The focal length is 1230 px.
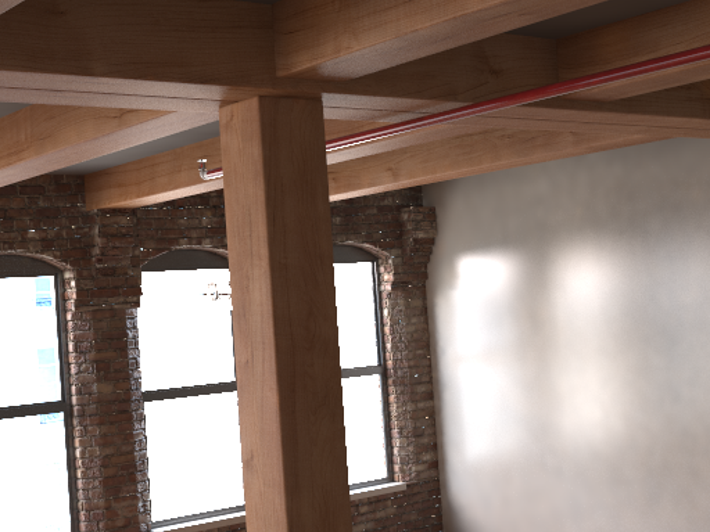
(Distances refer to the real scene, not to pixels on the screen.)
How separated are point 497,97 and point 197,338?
18.6ft

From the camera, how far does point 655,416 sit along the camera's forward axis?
9.05 metres

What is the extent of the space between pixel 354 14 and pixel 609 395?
19.6 feet

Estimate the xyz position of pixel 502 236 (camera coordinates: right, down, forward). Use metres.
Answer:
(1.25, -0.25, 10.33)

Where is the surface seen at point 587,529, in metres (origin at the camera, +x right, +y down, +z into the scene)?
(1.85, 2.11, 9.66)

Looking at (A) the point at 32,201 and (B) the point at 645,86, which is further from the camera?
(A) the point at 32,201

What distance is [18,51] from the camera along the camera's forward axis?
3.93 metres

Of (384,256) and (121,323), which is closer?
(121,323)

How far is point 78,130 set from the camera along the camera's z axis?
5.83m

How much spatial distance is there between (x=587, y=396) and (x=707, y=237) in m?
1.74

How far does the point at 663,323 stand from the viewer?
29.4ft

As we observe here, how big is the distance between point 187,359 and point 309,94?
18.4 feet

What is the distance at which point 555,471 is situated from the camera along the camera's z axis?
9930 mm

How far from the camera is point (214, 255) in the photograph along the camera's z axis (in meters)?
10.1

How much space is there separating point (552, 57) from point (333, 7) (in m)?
1.49

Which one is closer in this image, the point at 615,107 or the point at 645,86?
the point at 645,86

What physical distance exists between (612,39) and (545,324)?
510 centimetres

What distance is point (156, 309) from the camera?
9811 millimetres

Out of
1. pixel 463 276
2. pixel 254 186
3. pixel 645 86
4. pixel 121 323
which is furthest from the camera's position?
pixel 463 276

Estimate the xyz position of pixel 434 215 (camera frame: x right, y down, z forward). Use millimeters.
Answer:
(718, -455, 11014)

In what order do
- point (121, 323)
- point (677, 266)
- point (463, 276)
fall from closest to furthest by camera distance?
point (677, 266) < point (121, 323) < point (463, 276)

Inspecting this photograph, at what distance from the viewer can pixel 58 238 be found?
9.14 meters

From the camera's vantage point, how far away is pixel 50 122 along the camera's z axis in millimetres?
6075
